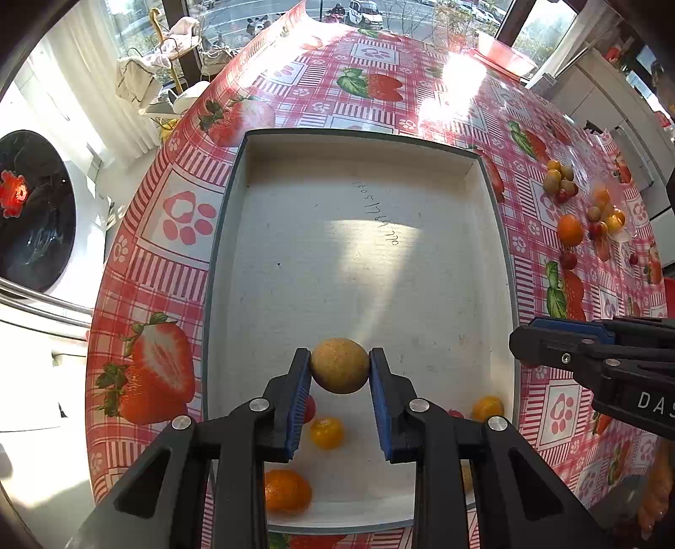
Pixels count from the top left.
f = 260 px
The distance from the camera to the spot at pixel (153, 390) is 14 centimetres.
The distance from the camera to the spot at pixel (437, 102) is 26 centimetres.
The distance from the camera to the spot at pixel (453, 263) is 20 centimetres.
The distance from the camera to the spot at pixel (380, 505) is 14 centimetres.
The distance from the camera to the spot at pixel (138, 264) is 15 centimetres.
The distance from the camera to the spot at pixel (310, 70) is 26 centimetres.
